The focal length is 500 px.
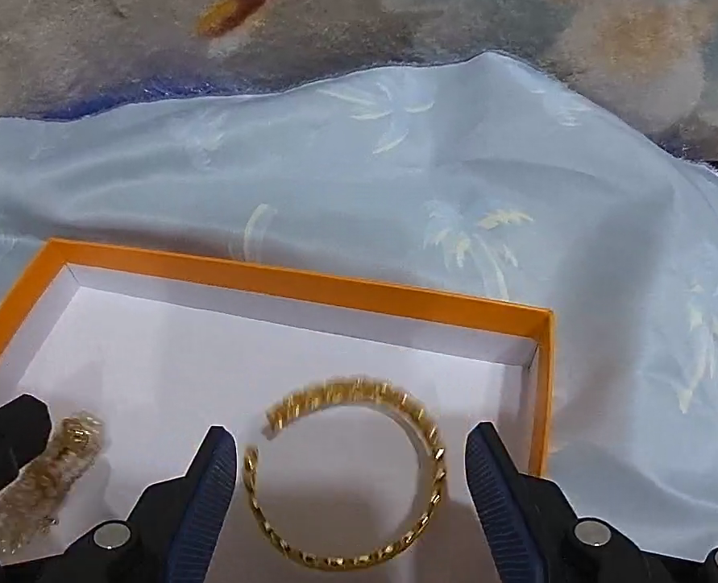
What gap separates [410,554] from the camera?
13.1 cm

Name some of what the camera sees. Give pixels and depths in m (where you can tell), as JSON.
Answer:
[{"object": "gold chain bangle", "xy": [348, 482]}, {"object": "white floor", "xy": [220, 364], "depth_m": 0.174}]

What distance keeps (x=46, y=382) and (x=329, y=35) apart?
20.2 centimetres

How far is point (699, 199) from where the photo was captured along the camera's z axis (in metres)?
0.16

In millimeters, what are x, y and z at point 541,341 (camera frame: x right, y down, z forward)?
(58, 15, 150)

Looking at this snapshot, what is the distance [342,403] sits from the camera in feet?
0.53

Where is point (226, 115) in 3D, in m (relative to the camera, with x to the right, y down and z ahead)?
(-0.060, -0.080, 0.211)

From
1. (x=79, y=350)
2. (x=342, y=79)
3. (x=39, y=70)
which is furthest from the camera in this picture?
(x=39, y=70)

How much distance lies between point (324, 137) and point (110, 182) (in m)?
0.10

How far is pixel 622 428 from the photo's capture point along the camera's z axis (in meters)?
0.14

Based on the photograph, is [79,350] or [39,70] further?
[39,70]

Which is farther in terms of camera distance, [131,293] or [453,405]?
[131,293]

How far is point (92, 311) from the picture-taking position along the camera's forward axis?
198 millimetres

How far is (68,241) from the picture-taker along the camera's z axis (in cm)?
18.7

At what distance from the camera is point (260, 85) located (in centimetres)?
24.3

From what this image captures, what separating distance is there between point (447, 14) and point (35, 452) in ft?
0.77

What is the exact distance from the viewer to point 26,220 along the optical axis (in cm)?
22.1

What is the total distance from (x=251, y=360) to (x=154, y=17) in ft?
0.60
